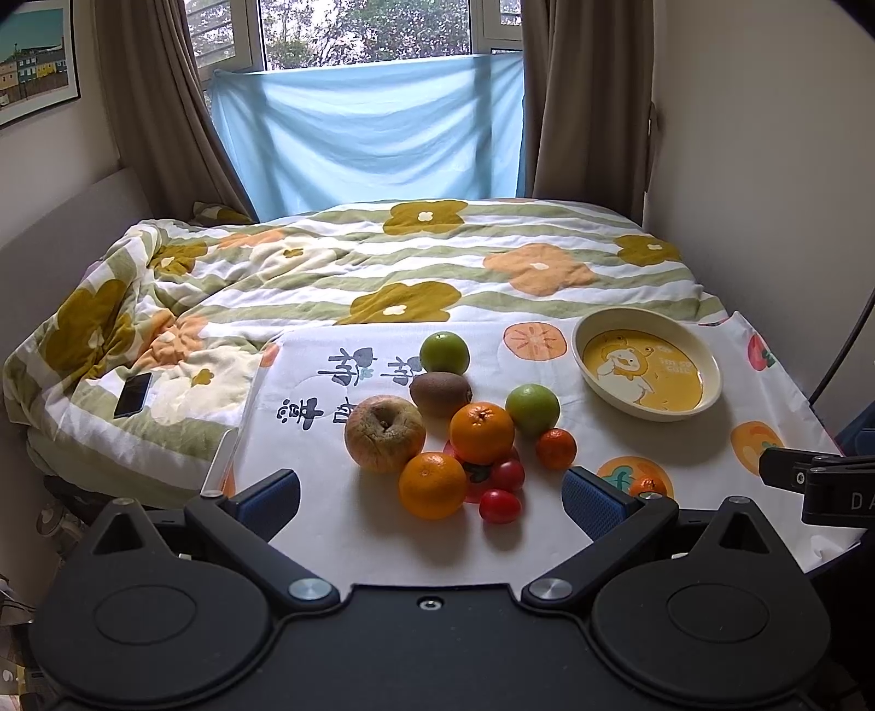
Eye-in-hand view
(1) Suppose the image were accidentally flipped top-to-bottom. On which side of centre would the dark phone then be, left or right?
Solution: Left
(2) If this were one lens of a stereo pair, which would show the smaller disparity between left and right images: the dark phone or the wrinkled apple?
Solution: The dark phone
(3) Sweeping your eyes across the image from left to right, which do you reach first, the dark phone or the kiwi?
Solution: The dark phone
(4) To bring the camera into contact with one of the dark phone or the large orange at (432, 484), which needs more travel?
Solution: The dark phone
(5) Would a gripper moving from the small mandarin at (555, 449) to the wrinkled apple need to go rightward in the frame?
Solution: No
